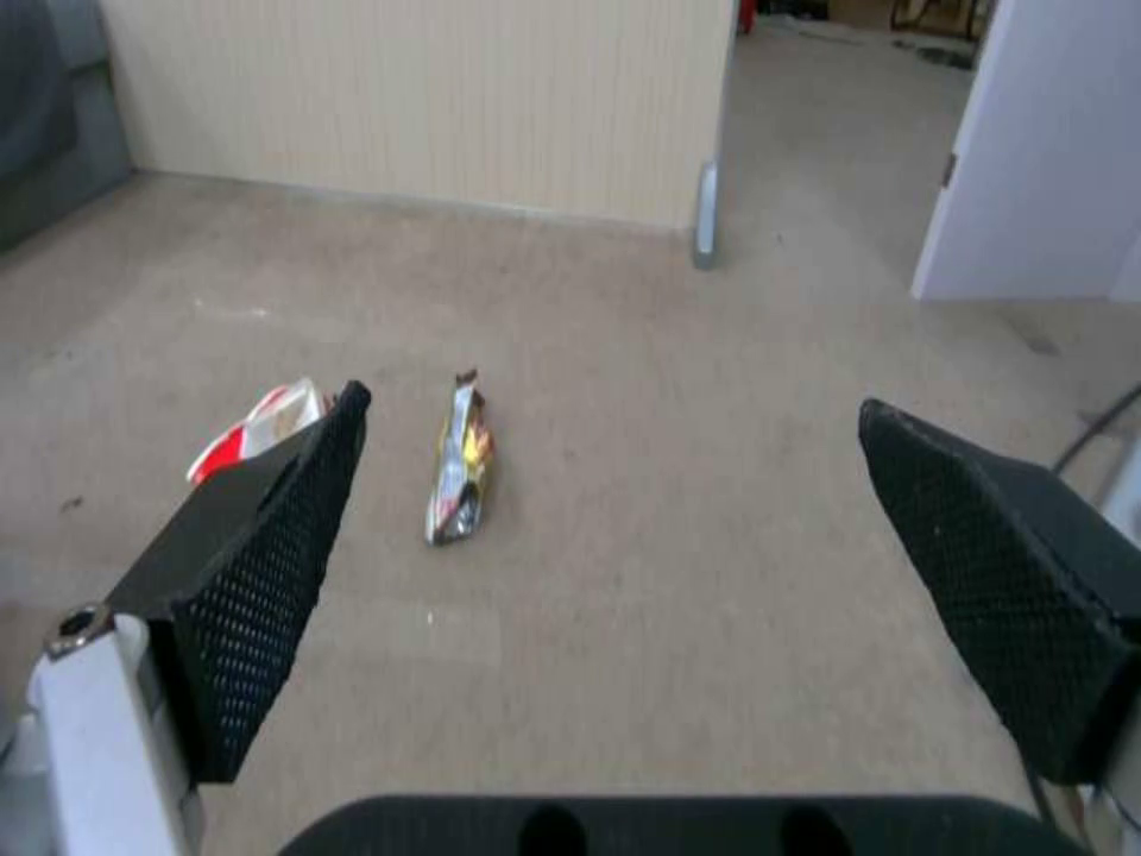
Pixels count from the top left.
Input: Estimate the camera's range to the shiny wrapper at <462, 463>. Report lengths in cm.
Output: 67.0 cm
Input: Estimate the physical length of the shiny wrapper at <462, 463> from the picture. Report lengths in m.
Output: 0.181 m
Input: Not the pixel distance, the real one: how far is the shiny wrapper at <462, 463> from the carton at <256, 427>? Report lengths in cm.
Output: 22.7 cm
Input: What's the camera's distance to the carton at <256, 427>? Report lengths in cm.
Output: 64.0 cm
